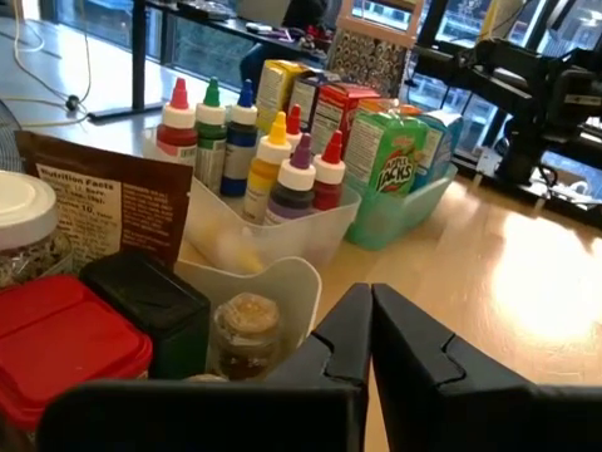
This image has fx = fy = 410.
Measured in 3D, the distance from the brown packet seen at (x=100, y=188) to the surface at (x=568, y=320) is 16 in.
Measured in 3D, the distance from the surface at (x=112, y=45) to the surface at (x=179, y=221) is 185 in.
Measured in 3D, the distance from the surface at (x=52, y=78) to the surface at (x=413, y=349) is 149 in.
